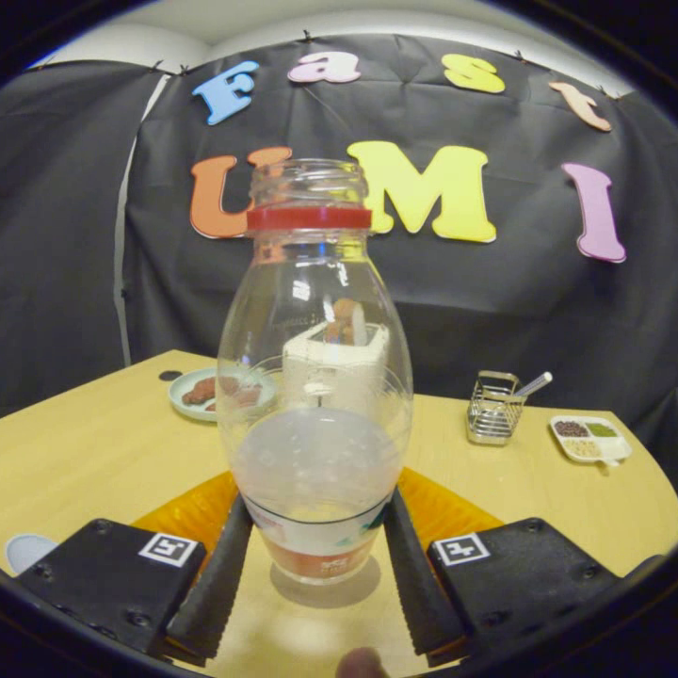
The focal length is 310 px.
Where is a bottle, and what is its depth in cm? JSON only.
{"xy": [314, 370], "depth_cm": 7.6}
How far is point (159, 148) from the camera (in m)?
0.770
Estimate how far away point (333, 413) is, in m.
0.079
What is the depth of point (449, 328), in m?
0.607
